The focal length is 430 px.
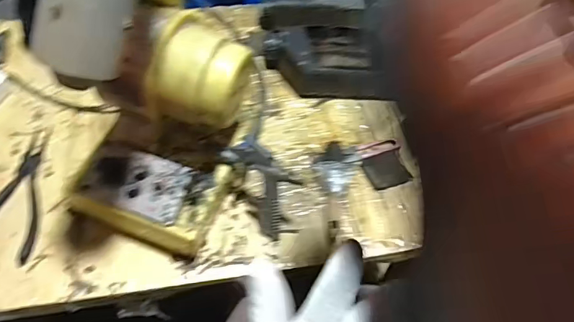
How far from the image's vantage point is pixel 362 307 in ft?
0.993

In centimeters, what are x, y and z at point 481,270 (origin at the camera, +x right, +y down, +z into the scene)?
(8.1, 4.5, 19.4)

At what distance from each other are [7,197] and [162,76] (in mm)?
284

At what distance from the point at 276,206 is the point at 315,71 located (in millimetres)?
202

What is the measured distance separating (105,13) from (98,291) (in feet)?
1.086

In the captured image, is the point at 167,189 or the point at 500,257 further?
the point at 167,189

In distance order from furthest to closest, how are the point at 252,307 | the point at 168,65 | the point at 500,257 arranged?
the point at 168,65 > the point at 252,307 > the point at 500,257

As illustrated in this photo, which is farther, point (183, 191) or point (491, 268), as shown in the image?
point (183, 191)

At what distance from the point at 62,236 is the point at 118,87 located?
8.28 inches

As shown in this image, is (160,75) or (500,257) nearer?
(500,257)

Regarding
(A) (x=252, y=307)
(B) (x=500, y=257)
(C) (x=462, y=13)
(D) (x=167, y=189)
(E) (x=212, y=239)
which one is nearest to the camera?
(B) (x=500, y=257)

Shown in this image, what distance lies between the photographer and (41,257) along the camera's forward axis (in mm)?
492

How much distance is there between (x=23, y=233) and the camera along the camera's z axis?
502 mm

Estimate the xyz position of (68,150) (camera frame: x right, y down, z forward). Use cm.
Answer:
(-30.1, -1.4, 57.3)

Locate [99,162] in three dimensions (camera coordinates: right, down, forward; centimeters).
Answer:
(-21.4, 0.2, 47.8)

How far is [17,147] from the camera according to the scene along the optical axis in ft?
1.859

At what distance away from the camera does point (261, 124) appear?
641 millimetres

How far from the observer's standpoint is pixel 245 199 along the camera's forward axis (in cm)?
56.5

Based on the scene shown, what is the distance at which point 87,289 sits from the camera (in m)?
0.482

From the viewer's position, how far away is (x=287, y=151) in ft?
2.026

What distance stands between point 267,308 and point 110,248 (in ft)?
1.060

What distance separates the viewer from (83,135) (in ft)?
1.937

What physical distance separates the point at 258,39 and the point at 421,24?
0.538 meters
